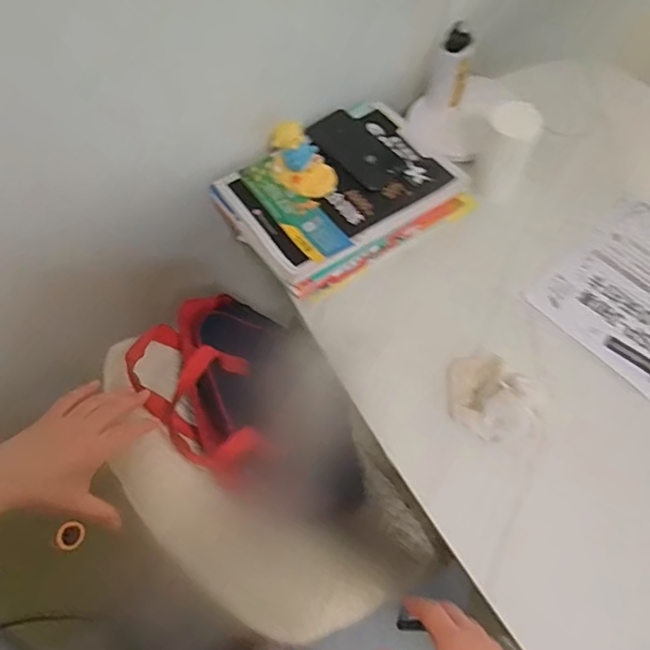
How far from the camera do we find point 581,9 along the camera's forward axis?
1240 millimetres

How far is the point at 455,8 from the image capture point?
0.79 m

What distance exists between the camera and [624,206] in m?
0.83

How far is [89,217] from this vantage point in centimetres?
91.6

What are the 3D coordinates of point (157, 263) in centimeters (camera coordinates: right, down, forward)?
(-32.7, -12.0, 105.8)

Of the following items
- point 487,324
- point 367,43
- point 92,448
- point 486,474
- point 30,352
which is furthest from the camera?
point 30,352

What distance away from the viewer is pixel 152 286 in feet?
3.55

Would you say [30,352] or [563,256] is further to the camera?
[30,352]

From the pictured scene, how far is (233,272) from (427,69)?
51.2 centimetres

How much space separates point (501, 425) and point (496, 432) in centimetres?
1.3

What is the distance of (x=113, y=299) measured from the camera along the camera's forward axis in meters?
1.04

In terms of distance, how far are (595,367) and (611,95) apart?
1.848 feet

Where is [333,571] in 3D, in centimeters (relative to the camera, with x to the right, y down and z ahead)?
(1.0, 26.9, 59.2)

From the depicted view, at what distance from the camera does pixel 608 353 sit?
0.71 m

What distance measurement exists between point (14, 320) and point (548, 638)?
91.6 centimetres

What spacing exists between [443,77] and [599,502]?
0.65 meters

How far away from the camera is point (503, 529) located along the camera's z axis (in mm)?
594

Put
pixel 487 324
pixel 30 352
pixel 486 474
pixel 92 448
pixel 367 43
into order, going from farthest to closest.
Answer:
1. pixel 30 352
2. pixel 367 43
3. pixel 487 324
4. pixel 486 474
5. pixel 92 448

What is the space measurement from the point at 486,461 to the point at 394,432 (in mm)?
109

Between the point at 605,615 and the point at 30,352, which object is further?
the point at 30,352

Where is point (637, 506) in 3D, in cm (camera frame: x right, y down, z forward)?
(36.9, 21.5, 64.0)

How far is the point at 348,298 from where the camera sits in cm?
73.2

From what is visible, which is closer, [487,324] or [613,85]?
[487,324]
